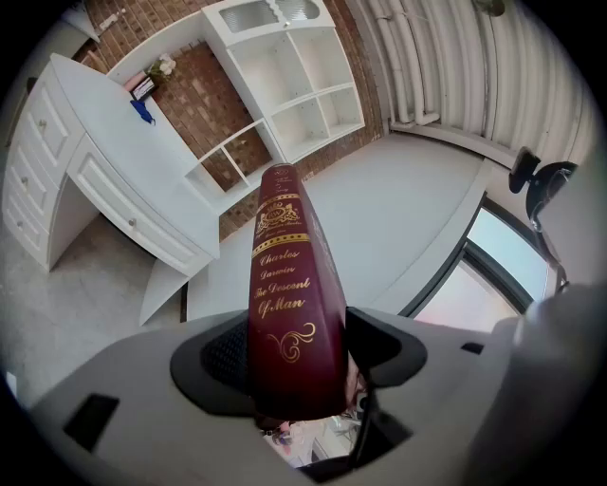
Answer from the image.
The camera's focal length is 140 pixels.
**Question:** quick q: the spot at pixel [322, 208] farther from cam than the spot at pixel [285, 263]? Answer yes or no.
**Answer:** yes

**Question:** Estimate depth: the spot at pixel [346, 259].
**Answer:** 0.596 meters

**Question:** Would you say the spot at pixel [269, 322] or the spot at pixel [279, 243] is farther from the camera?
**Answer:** the spot at pixel [279, 243]

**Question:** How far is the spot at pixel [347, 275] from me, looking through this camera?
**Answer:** 0.552 meters

